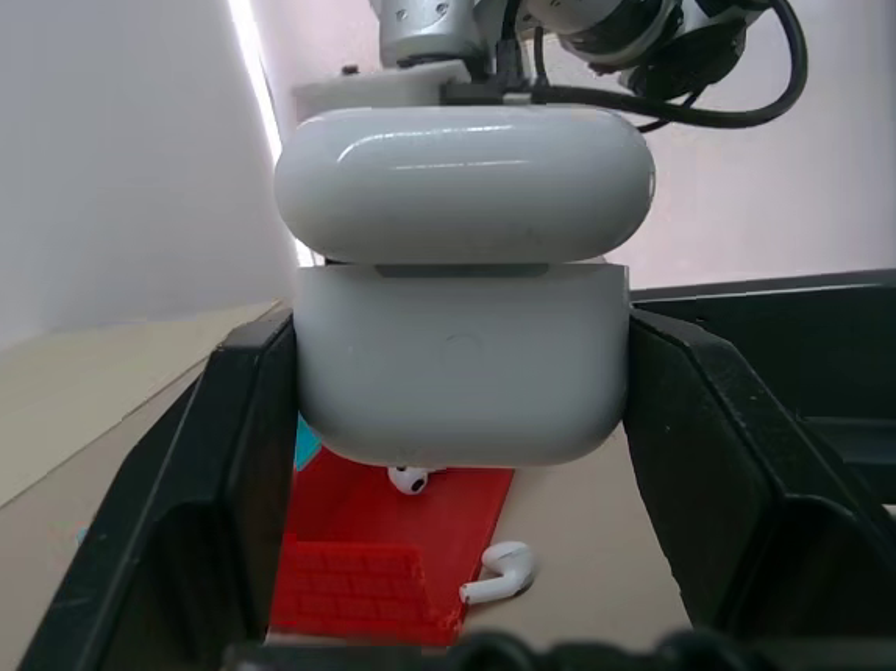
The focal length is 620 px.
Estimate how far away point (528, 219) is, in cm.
7.6
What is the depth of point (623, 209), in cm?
7.7
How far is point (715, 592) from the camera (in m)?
0.066
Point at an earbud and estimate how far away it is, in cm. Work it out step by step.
Location: (512, 560)
Endpoints: (491, 546), (501, 598)
Span in pixels = sqrt((501 - 491)**2 + (598 - 546)**2) = 53 px
True span ~ 1.7 cm
Depth = focal length * true span / span in pixels = 620 * 1.7 / 53 = 19.9 cm
